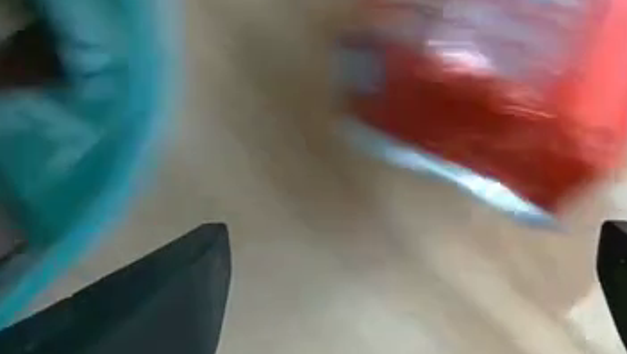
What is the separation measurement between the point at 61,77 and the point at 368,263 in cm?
9.1

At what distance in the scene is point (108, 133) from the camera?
149 millimetres

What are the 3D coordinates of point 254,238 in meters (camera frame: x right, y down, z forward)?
(-0.015, 0.016, 0.157)

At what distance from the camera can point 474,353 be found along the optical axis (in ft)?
0.538

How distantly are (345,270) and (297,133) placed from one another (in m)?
0.040

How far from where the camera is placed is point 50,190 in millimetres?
149

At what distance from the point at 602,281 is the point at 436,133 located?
0.041 metres

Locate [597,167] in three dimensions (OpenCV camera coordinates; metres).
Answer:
(0.050, -0.002, 0.097)

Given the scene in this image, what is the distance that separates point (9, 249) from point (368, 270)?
90 millimetres

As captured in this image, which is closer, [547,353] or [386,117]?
[386,117]

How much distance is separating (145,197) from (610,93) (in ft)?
0.370

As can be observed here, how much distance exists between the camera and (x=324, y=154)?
0.507 feet

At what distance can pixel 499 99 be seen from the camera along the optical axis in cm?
9.4

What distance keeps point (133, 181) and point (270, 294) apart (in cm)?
4.6

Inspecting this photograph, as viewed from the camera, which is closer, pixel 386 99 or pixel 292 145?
pixel 386 99

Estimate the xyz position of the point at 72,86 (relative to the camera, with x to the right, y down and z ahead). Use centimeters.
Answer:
(-5.8, -2.2, 14.5)

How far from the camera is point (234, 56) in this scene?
15.0 centimetres

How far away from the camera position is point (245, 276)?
15.8cm

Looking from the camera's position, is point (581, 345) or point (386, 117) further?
point (581, 345)

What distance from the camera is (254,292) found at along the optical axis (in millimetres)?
159

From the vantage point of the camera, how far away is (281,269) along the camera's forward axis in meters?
0.158
